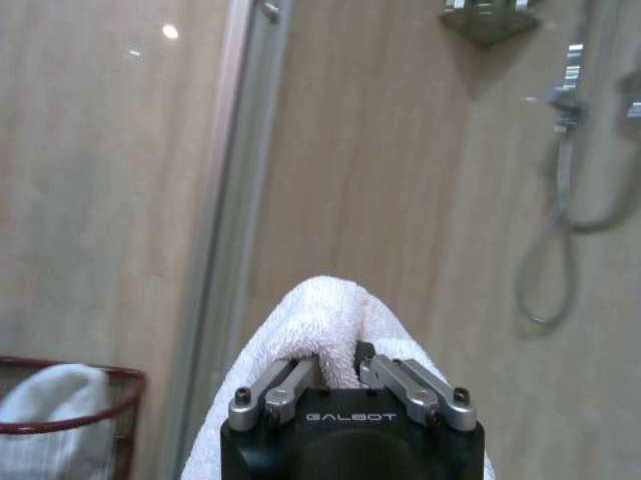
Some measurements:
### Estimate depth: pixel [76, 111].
757 millimetres.

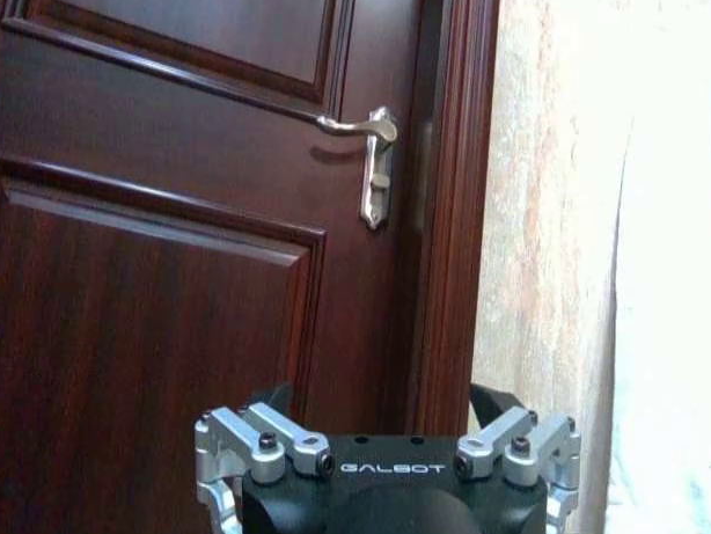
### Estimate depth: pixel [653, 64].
606 millimetres.

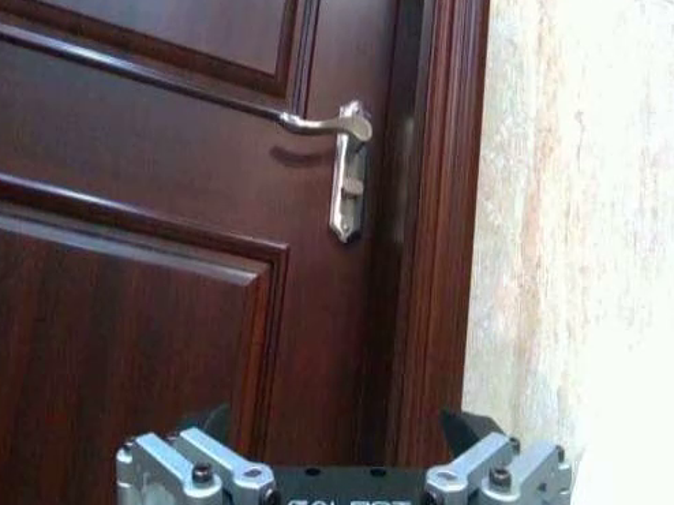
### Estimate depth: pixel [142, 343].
517 millimetres.

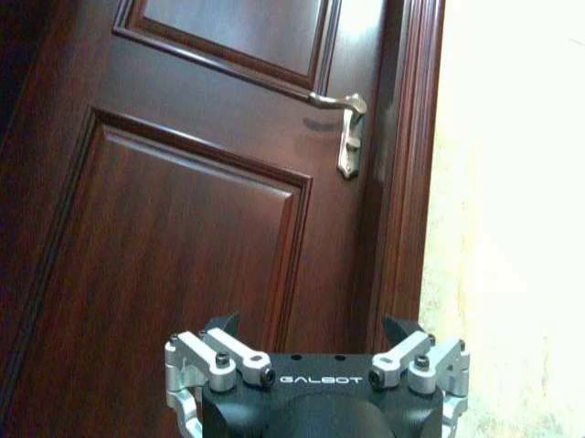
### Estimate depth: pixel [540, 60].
623 millimetres.

